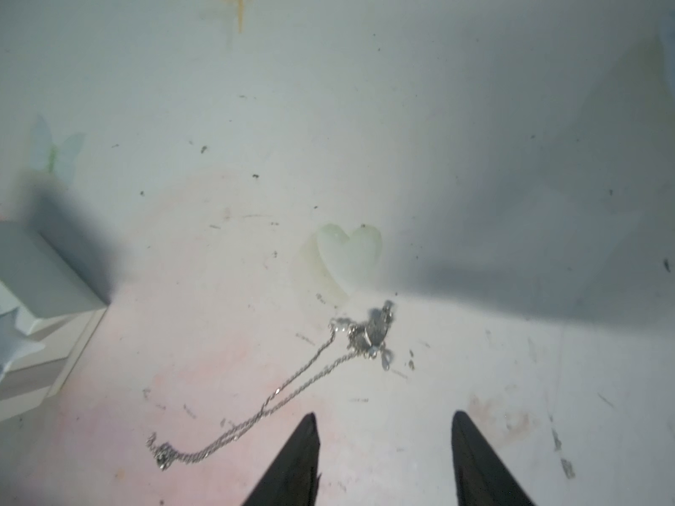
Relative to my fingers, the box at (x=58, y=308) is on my left.
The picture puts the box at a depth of fifteen centimetres.
